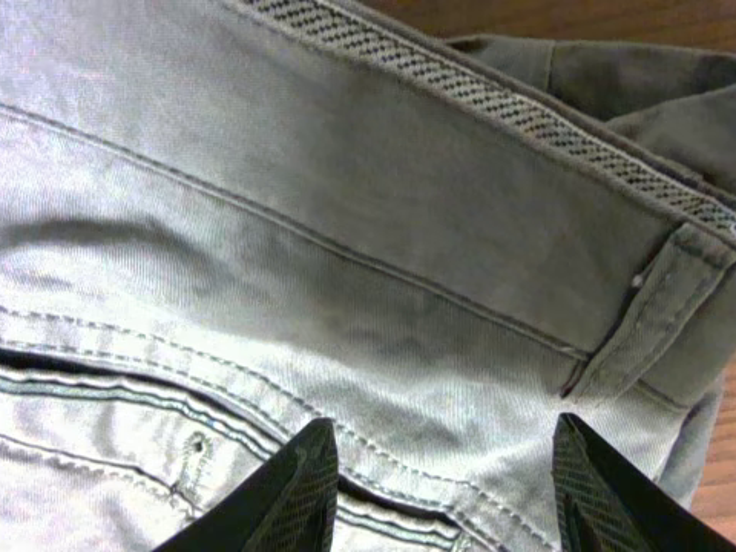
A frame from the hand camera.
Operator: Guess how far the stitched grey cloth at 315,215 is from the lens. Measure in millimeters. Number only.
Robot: 136
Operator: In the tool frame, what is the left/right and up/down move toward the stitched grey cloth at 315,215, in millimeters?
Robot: 35 to the left; 29 up
